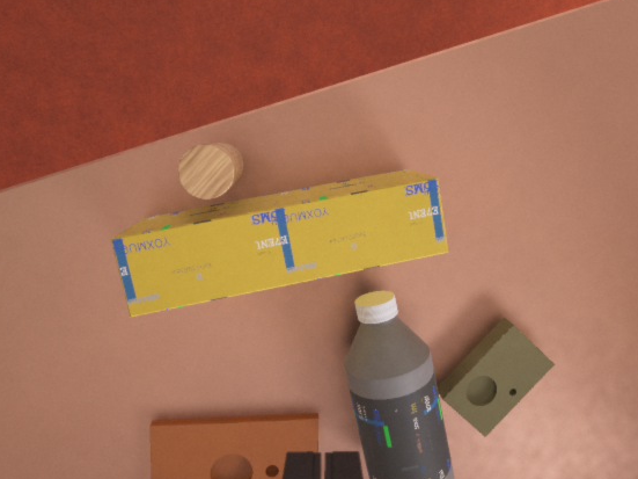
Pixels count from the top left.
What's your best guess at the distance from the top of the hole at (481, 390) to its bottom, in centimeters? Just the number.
0.5
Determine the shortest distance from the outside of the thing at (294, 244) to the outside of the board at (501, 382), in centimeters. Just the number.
10.9
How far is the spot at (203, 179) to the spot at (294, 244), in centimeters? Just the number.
6.7
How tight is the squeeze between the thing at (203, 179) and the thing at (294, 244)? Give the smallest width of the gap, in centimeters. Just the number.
1.2
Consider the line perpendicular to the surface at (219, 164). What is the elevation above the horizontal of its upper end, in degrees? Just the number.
90
